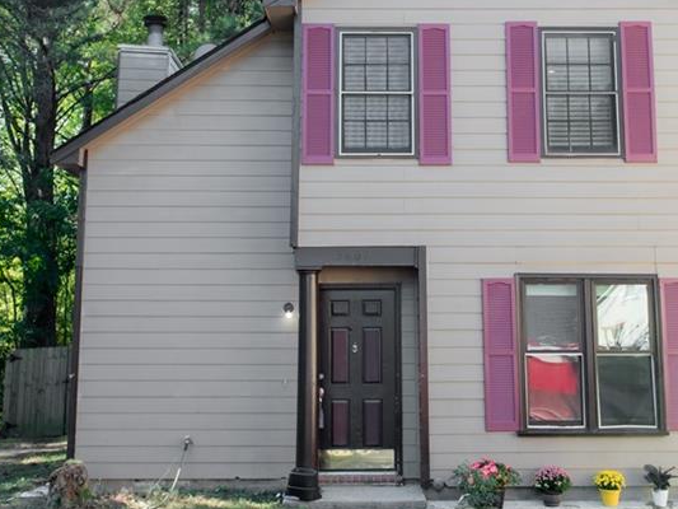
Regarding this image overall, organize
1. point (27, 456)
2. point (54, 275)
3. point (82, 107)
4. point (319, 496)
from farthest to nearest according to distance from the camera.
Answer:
1. point (82, 107)
2. point (54, 275)
3. point (27, 456)
4. point (319, 496)

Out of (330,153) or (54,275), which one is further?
(54,275)

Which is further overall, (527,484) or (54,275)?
(54,275)

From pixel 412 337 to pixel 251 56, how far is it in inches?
147

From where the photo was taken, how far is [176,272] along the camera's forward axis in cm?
966

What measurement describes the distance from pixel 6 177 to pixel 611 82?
14.2 metres

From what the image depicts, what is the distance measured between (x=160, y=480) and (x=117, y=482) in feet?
1.62

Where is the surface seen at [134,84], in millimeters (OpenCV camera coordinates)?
(-2646, -2205, 10886)

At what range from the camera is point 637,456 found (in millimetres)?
8744

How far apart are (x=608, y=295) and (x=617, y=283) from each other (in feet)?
0.55

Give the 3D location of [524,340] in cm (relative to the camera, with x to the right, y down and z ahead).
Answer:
(196, 89, 890)

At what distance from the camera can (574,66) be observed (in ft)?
29.9

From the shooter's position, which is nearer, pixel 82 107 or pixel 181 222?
pixel 181 222

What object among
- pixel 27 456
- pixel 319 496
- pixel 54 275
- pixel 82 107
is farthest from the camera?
pixel 82 107

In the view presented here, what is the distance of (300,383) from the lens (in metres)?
8.88

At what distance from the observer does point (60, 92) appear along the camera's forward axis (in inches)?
738

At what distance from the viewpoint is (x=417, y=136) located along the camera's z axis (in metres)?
9.02

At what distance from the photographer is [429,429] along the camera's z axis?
8863 millimetres

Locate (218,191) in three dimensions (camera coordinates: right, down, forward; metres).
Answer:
(-1.38, -0.73, 9.68)

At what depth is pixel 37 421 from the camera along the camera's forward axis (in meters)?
15.5

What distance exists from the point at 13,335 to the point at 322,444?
1006 centimetres

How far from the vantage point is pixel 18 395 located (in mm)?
15534

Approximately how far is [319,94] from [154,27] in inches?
135
